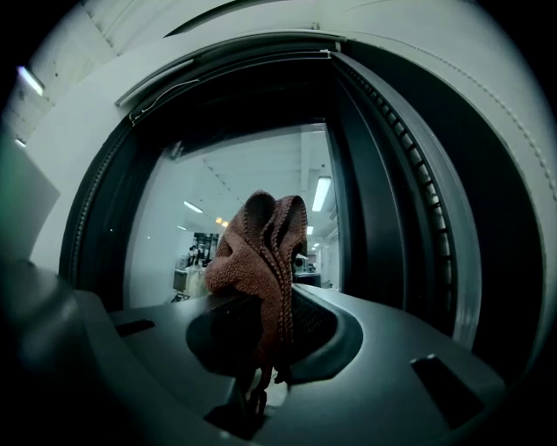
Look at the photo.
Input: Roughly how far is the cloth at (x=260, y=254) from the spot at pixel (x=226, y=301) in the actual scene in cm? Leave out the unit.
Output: 3.8
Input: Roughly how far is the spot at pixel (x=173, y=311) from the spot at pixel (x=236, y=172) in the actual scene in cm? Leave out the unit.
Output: 250.6
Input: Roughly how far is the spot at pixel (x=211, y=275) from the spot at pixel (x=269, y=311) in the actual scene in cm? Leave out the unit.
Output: 4.7
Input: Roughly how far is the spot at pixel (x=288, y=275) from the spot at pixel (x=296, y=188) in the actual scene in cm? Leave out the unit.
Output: 261.1
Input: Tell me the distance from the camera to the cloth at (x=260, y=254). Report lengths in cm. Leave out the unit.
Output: 9.1
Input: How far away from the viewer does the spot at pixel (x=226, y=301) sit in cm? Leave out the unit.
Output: 6.7
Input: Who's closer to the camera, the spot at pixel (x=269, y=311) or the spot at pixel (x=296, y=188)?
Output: spot at pixel (x=269, y=311)
